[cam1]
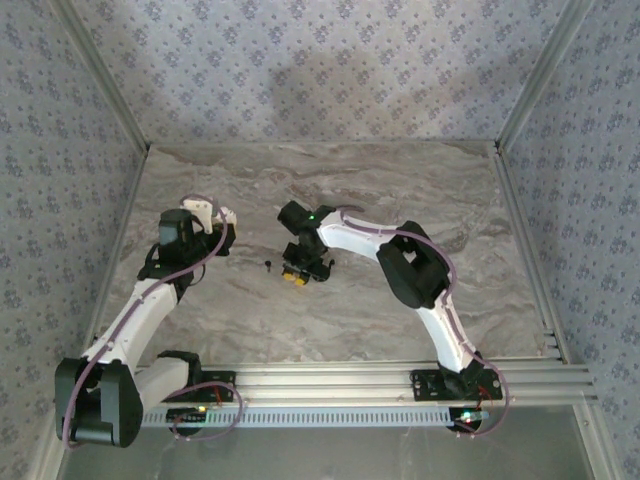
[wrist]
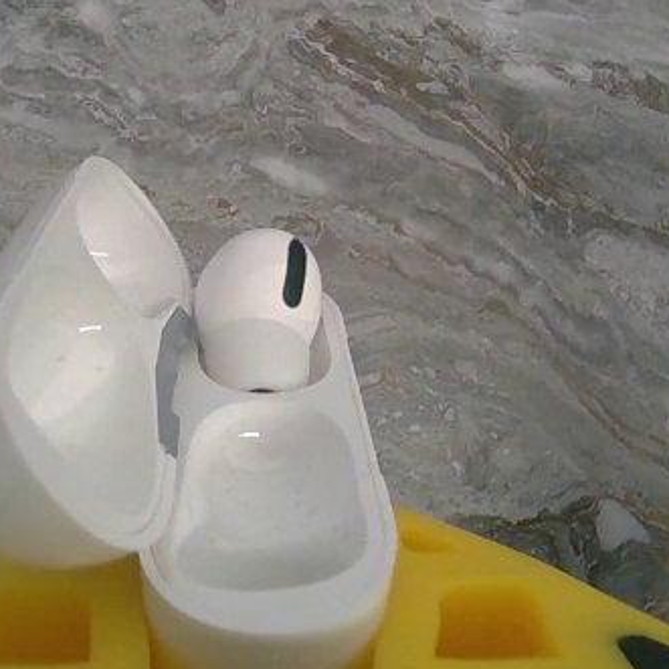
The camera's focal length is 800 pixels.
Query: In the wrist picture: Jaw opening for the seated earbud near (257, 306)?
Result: The width across the seated earbud near (257, 306) works out to 1.3 cm.
